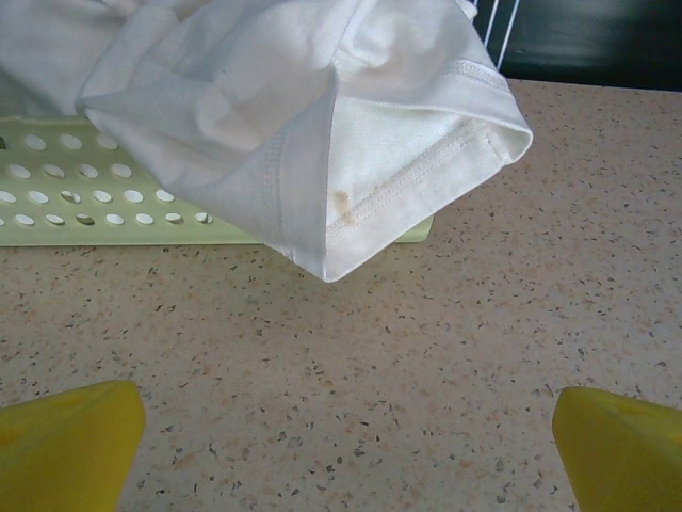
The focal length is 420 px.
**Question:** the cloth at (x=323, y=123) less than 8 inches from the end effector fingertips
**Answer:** yep

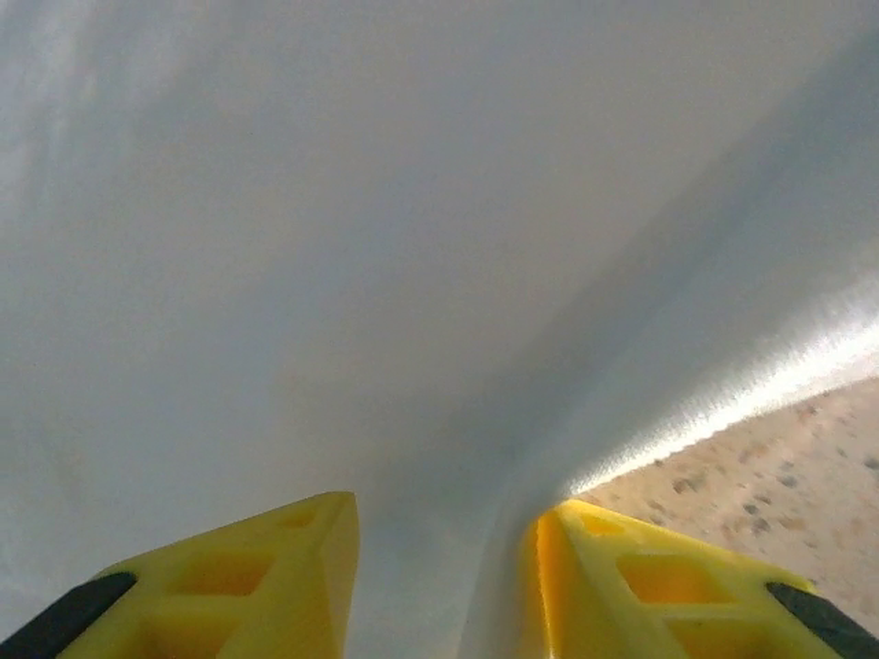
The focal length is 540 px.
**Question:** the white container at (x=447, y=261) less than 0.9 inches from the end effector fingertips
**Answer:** nope

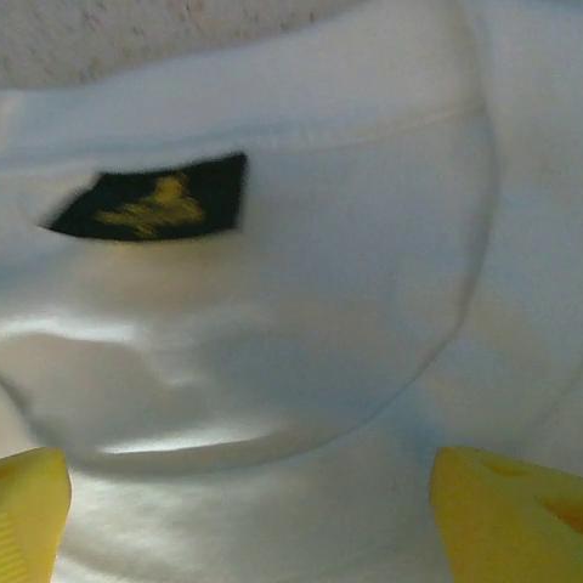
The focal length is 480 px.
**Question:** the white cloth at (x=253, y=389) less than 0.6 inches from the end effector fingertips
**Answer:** nope

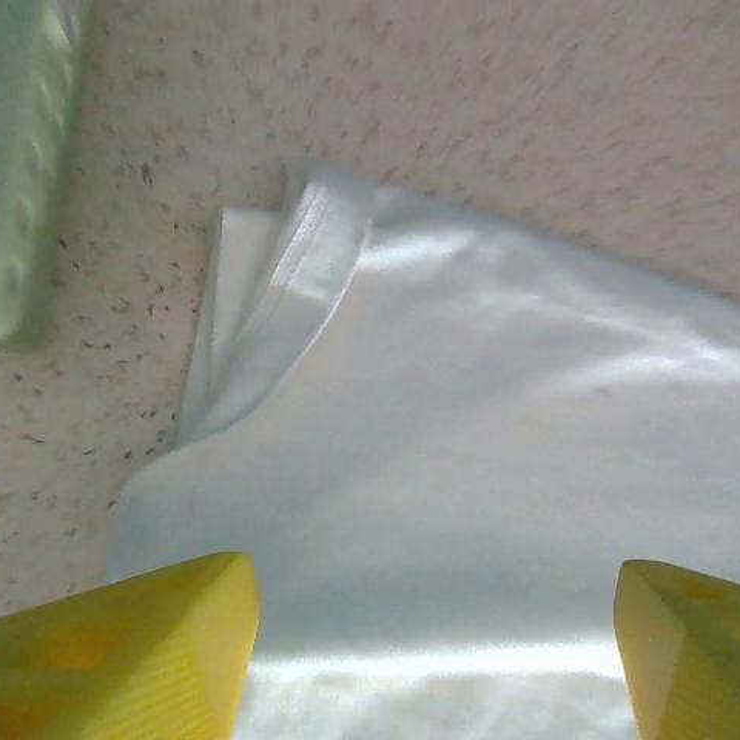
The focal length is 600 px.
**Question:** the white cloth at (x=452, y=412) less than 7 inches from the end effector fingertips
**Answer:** yep

